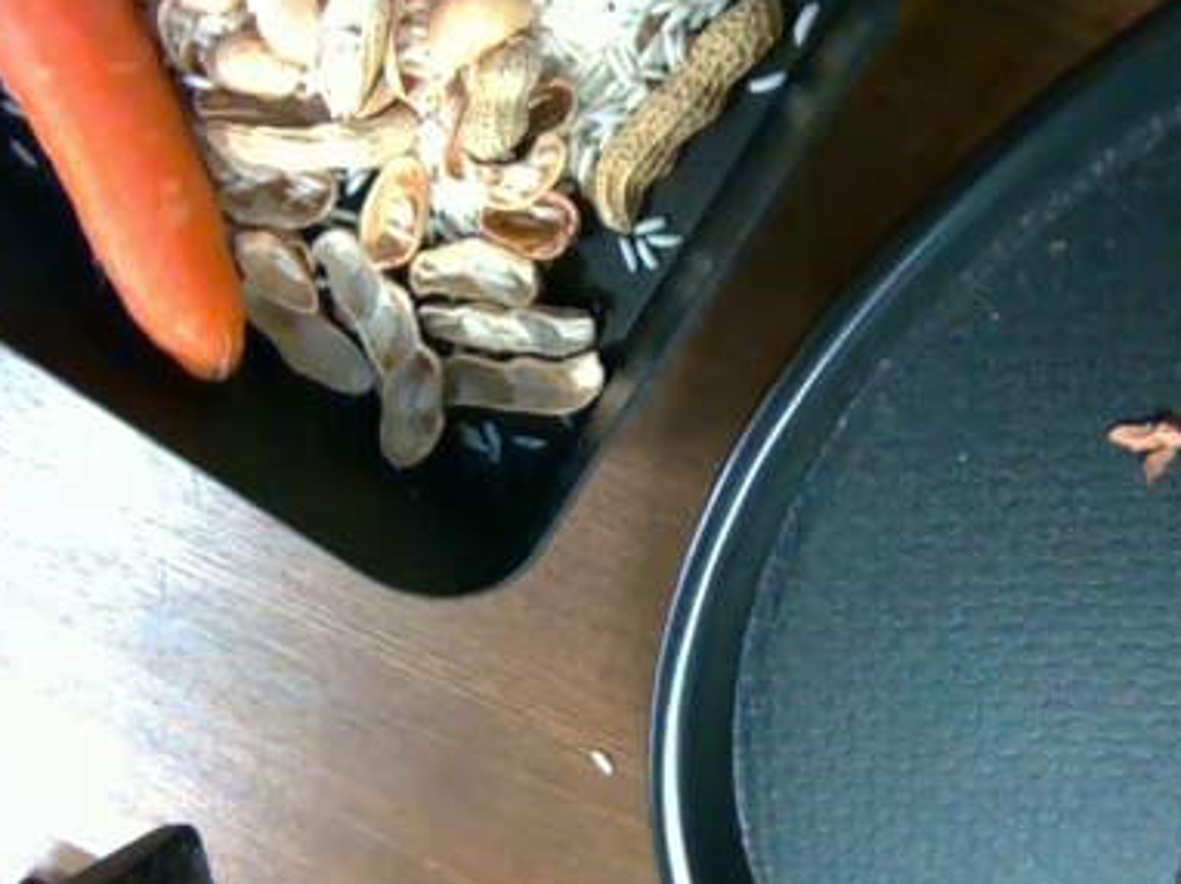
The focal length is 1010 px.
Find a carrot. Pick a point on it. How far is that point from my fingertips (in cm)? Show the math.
Where the fingertips would meet: pixel (697, 877), depth ≈ 9.5 cm
Carrot: pixel (54, 13), depth ≈ 16.6 cm
Forward = object depth − fingertip depth = 16.6 − 9.5 = 7.1 cm
Right of the fingertips ≈ -10.8 cm
Down from the fingertips ≈ -11.8 cm
Straight-line distance = √(forward² + right² + down²) = √(7.1² + (-10.8)² + (-11.8)²) = 17.5 cm
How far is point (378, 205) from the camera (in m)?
0.19
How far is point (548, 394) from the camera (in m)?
0.20
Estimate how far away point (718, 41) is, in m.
0.17
